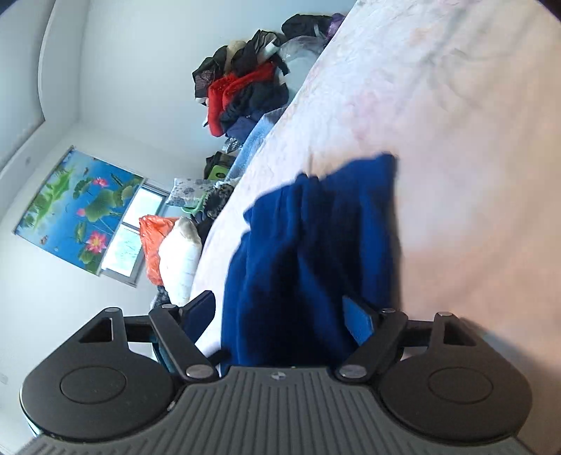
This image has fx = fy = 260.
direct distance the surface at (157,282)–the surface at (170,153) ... 7.4 ft.
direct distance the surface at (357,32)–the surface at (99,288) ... 8.2 ft.
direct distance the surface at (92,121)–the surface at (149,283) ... 7.3 ft.
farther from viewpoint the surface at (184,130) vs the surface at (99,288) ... The surface at (184,130).
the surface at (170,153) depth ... 9.6 ft.
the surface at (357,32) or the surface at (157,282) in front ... The surface at (357,32).
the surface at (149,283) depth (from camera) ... 7.2 ft.
